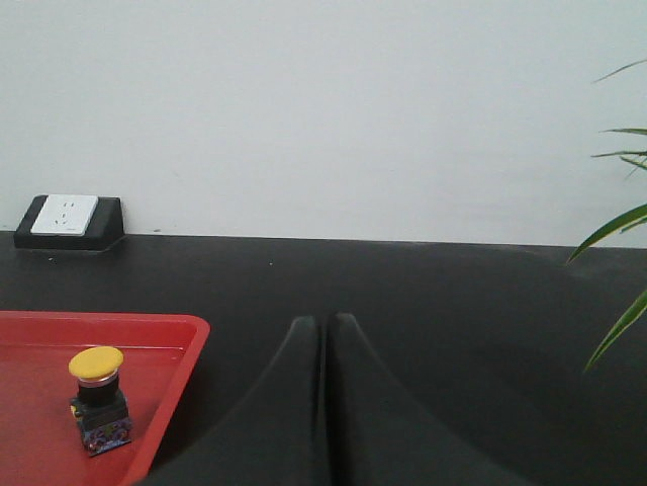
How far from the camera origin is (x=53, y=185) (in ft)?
2.885

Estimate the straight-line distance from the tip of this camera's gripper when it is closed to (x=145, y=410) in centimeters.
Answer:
39.8

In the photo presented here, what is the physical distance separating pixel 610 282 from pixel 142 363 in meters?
0.693

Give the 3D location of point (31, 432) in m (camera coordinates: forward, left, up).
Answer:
(0.426, 0.246, -0.174)

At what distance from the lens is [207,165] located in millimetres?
874

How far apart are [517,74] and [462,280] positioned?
0.332m

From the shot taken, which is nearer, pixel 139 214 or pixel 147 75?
pixel 147 75

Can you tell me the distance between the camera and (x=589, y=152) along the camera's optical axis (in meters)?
0.812

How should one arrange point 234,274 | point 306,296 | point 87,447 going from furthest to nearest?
point 234,274 → point 306,296 → point 87,447

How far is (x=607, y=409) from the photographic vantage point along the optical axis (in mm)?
497

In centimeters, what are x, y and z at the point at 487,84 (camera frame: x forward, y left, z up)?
(79.8, -26.0, 22.6)

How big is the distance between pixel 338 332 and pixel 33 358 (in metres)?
0.537

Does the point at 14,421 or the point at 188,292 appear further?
the point at 188,292

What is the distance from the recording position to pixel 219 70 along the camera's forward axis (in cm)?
83.4

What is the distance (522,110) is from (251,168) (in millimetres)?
457

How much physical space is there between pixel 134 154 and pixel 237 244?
0.232m

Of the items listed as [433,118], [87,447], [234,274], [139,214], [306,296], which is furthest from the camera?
[139,214]

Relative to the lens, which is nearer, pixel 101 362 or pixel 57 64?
pixel 101 362

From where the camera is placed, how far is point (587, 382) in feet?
1.775

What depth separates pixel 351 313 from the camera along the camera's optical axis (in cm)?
64.6

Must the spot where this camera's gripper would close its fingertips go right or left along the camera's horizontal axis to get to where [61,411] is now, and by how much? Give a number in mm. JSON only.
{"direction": "left", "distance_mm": 235}

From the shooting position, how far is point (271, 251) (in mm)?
870

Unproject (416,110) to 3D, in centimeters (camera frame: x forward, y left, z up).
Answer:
(83.7, -15.4, 19.4)

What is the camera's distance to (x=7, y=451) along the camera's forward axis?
0.408m

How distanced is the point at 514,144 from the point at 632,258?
0.311 m

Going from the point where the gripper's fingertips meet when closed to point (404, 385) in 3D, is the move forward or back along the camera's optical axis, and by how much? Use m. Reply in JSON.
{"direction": "forward", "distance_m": 0.364}

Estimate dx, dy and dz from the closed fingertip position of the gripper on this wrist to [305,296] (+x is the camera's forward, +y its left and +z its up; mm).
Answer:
(582, 25, -67)
